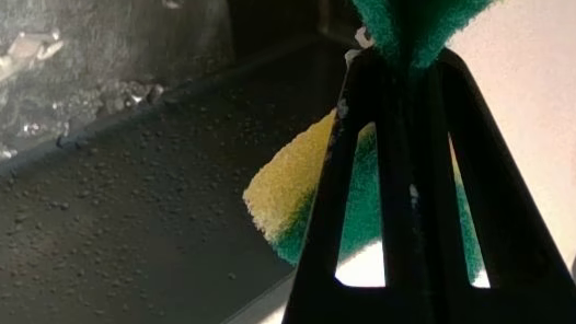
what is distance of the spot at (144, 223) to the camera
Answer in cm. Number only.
42.9

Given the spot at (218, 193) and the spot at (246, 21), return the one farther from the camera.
spot at (246, 21)

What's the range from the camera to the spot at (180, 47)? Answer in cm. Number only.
52.8

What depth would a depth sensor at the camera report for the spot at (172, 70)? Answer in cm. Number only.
52.9

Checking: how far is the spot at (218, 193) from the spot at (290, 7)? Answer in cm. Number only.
20.6

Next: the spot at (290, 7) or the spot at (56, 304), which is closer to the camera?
spot at (56, 304)

